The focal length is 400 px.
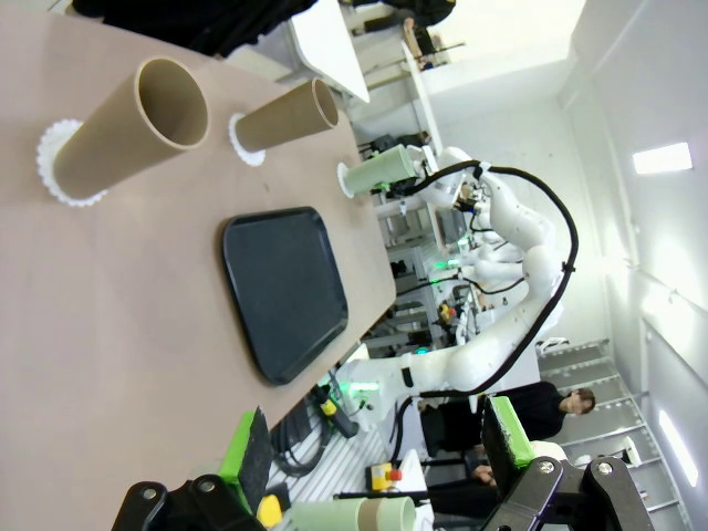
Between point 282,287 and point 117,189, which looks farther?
point 282,287

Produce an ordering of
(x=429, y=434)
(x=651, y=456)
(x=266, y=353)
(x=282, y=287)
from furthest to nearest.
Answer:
(x=651, y=456)
(x=429, y=434)
(x=282, y=287)
(x=266, y=353)

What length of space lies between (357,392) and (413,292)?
1487 mm

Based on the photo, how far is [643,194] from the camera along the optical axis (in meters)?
2.931

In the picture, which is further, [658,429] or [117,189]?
[658,429]

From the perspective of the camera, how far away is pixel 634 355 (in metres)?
3.731

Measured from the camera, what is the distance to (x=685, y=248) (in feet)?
7.704

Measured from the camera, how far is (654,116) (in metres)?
2.340

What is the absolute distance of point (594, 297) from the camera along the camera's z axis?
4.726m

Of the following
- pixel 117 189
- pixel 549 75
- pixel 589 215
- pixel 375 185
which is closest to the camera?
pixel 117 189

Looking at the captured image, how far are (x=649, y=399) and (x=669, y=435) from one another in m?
0.648

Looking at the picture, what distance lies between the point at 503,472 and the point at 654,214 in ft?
12.385

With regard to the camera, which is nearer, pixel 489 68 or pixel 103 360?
pixel 103 360

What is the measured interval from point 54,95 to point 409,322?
2.721 meters

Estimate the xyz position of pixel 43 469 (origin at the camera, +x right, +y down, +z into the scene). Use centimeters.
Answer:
(-26.6, 17.0, 24.1)

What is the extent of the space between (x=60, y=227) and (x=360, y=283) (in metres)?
0.734

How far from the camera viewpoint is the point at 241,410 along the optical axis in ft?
1.661

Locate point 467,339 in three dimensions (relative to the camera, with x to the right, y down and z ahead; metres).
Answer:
(0.756, 0.444, 2.583)

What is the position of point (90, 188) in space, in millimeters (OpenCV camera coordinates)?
(-254, -81, 326)

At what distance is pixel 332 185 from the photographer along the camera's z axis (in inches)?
37.68

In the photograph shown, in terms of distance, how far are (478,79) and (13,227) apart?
14.081ft

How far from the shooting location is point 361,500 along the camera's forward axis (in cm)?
72.0

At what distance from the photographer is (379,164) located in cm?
101.9
